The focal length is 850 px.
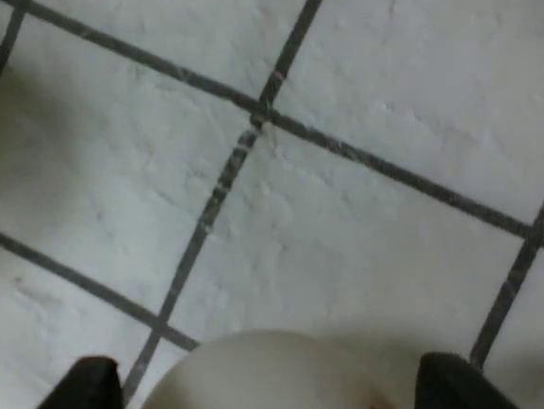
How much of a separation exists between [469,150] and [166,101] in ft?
0.17

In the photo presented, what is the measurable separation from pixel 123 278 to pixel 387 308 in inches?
1.74

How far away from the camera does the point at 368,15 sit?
140mm

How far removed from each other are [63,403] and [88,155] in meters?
0.06

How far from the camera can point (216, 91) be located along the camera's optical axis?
14.3 centimetres

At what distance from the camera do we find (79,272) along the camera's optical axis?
0.14 meters

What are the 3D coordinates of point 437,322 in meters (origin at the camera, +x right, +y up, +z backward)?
(0.026, -0.018, -0.135)

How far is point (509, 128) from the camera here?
0.14 metres

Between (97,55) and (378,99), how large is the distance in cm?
4.9

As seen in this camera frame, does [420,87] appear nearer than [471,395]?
No

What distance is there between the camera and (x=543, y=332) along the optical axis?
13.3 centimetres

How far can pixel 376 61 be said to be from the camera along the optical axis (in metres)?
0.14

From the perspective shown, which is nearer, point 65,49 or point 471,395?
point 471,395

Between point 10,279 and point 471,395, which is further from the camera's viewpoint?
point 10,279

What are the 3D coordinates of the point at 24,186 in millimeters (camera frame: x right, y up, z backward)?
(-43, 3, -147)

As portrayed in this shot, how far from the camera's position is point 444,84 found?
0.14m

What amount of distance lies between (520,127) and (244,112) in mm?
44

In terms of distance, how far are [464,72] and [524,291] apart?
0.04 metres

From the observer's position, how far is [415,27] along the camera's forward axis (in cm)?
13.9

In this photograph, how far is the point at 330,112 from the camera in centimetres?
14.0

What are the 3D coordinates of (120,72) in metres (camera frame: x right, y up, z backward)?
(-0.026, 0.023, -0.146)
